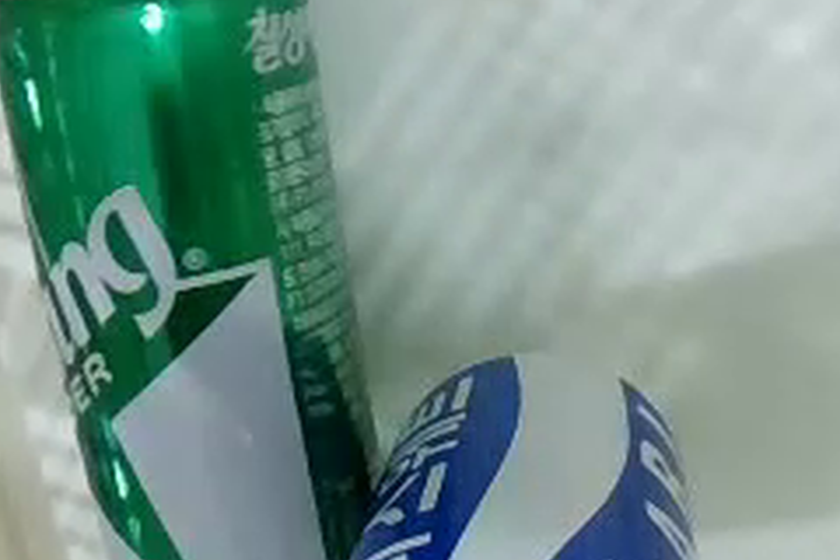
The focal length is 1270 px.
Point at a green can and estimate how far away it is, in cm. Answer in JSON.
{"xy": [159, 71], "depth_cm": 17.2}
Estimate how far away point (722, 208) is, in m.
0.220
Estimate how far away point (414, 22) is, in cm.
21.6
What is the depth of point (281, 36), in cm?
18.3
